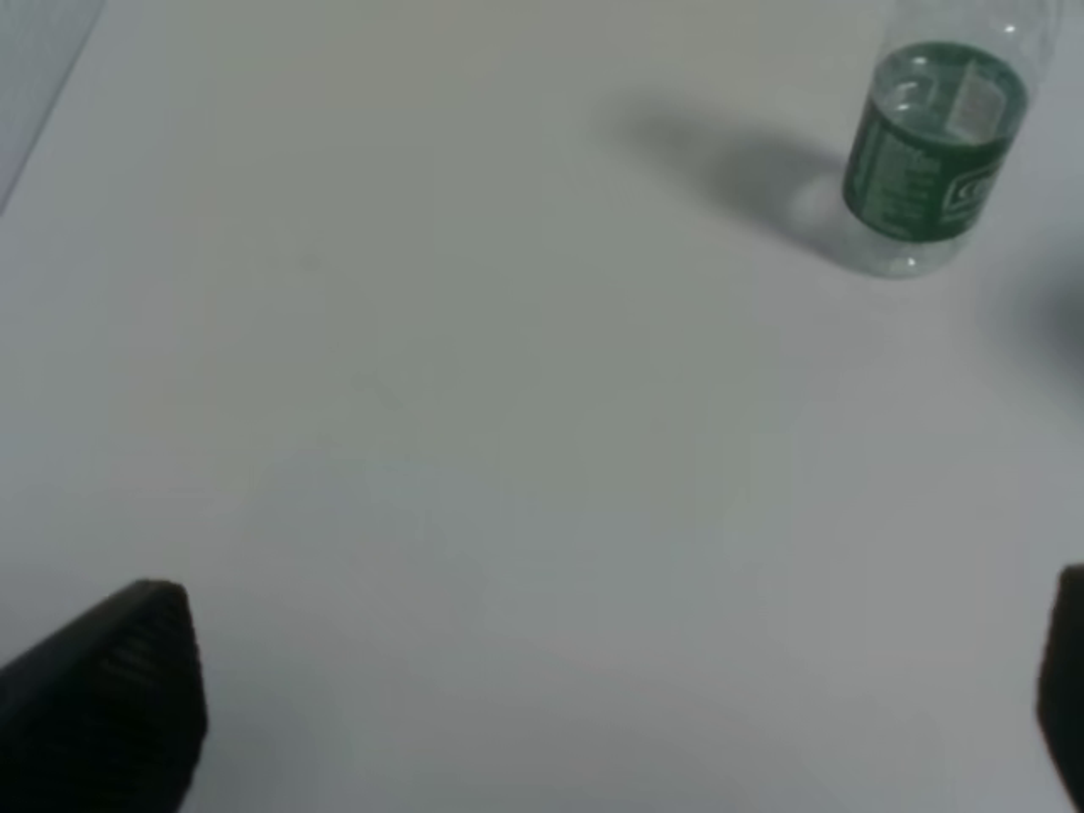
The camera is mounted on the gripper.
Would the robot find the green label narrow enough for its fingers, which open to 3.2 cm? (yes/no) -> no
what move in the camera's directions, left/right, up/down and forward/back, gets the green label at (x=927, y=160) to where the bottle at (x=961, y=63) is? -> right 0.5 cm; up 3.1 cm; back 1.8 cm
